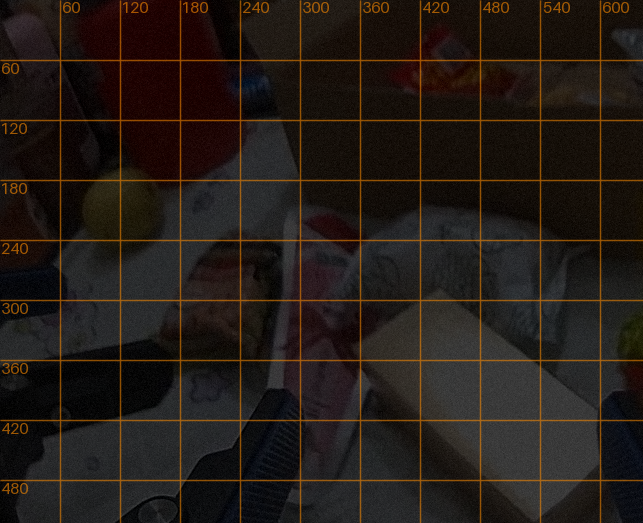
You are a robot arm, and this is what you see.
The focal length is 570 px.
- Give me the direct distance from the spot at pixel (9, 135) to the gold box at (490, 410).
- 0.37 meters
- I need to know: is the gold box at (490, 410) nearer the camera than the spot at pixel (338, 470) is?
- yes
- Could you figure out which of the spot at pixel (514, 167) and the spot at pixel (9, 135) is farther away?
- the spot at pixel (9, 135)
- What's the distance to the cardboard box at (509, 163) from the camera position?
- 0.24 meters
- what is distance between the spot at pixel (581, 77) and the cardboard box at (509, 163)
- 0.21 meters
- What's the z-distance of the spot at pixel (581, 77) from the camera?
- 0.39 meters
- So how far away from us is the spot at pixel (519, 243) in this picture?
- 0.22 meters
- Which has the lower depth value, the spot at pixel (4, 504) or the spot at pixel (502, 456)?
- the spot at pixel (4, 504)
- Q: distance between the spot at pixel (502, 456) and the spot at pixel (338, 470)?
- 0.07 meters
